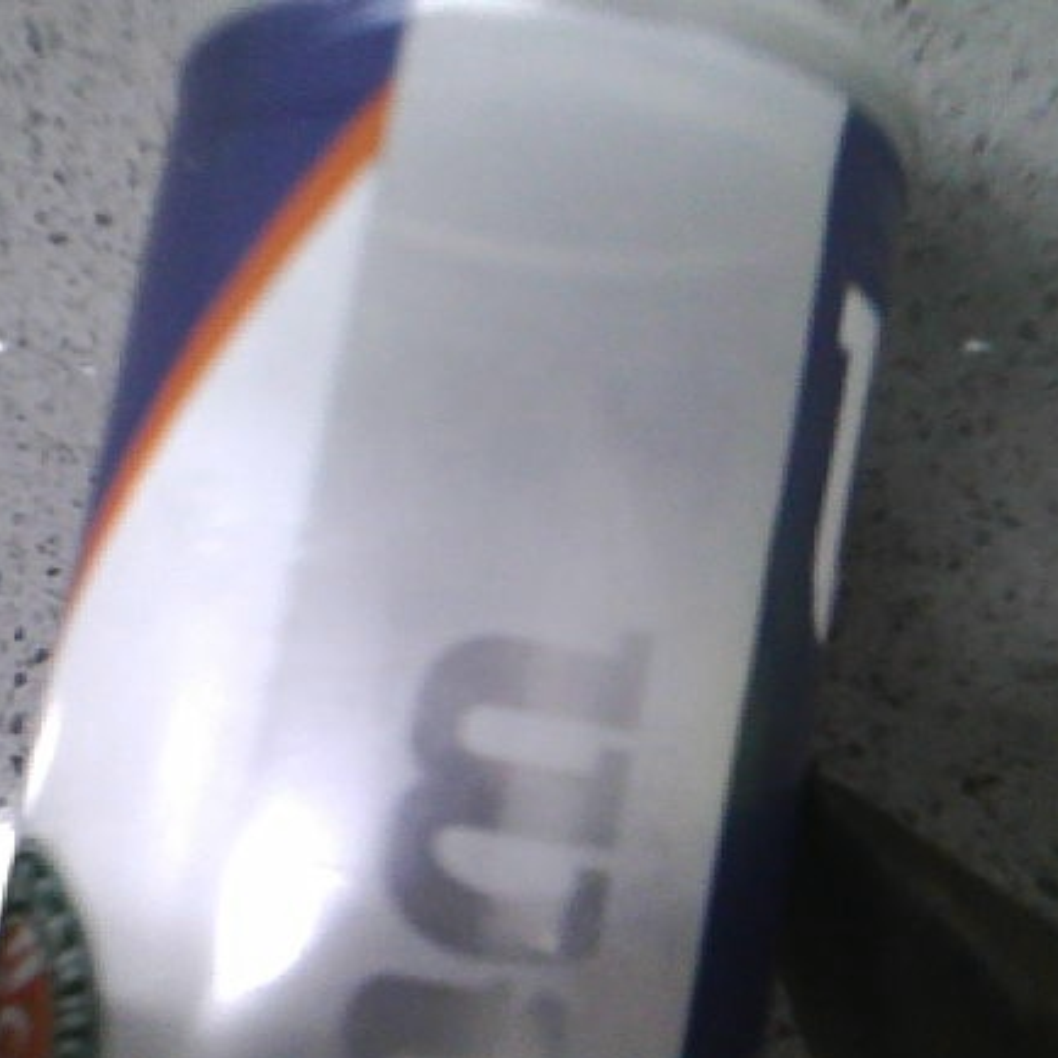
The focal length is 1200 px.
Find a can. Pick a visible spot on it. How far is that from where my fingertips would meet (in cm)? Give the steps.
Where the fingertips would meet: pixel (388, 886), depth: about 11.7 cm
Can: pixel (418, 761), depth: about 8.7 cm
Forward = object depth - fingertip depth = 8.7 - 11.7 = -3.0 cm
Right of the fingertips: about 0.1 cm
Down from the fingertips: about -1.7 cm
Total distance = sqrt(forward^2 + right^2 + down^2) = sqrt((-3.0)^2 + 0.1^2 + (-1.7)^2) = 3.4 cm
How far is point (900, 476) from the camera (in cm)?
15.5
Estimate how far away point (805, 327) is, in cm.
9.6
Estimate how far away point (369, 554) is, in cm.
8.9
